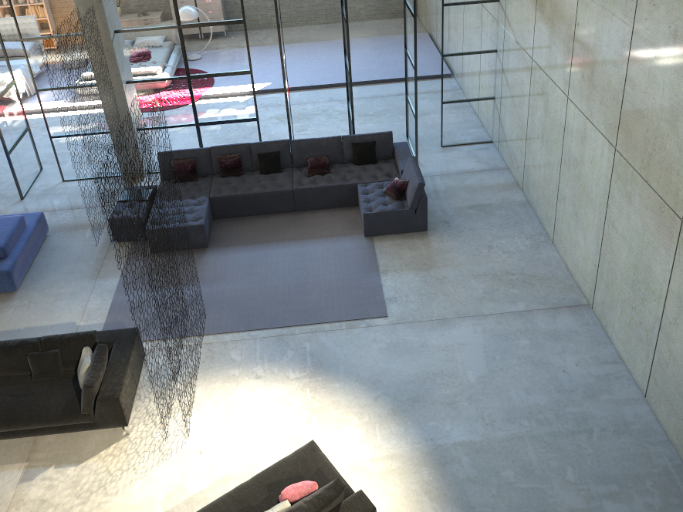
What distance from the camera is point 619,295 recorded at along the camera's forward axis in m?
7.74

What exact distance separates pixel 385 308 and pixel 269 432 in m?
2.24

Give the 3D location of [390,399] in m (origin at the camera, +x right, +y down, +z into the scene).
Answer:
(0.53, 1.54, 7.72)

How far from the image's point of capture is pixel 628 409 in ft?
24.3

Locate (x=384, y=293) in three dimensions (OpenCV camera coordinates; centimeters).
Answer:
(57, 48, 912)

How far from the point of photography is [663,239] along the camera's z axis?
21.4 ft

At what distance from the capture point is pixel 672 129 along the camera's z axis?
602cm

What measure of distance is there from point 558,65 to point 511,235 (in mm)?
2614

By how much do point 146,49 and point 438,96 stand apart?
6.21m

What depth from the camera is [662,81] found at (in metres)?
6.05

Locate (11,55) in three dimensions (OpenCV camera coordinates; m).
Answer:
(-7.81, -4.72, 15.53)

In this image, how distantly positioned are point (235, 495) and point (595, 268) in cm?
484

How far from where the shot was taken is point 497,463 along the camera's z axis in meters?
7.00

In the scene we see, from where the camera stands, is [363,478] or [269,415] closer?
[363,478]

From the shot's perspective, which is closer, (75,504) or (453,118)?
(75,504)

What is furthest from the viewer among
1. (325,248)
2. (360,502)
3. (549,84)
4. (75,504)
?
(325,248)

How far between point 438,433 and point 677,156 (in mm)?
3616

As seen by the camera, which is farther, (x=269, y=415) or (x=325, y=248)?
(x=325, y=248)

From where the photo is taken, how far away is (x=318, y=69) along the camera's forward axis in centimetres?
1547

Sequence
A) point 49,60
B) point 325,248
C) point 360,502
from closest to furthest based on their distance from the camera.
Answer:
1. point 360,502
2. point 325,248
3. point 49,60

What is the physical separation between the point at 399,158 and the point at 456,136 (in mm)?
1892

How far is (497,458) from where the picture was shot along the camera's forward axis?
7.05 meters

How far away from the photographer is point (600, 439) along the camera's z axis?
7.14 m
